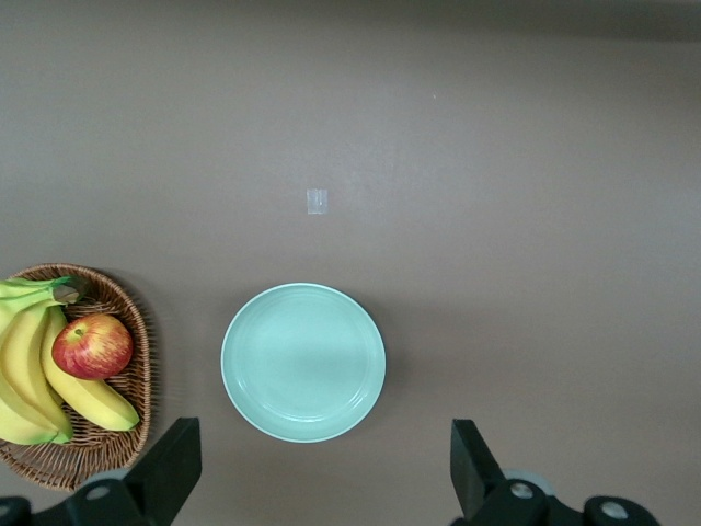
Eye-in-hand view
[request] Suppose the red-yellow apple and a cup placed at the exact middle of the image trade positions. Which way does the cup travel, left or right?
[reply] left
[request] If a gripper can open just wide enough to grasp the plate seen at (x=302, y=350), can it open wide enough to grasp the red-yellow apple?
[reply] yes
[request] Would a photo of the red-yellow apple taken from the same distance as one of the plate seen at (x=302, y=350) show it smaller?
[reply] yes
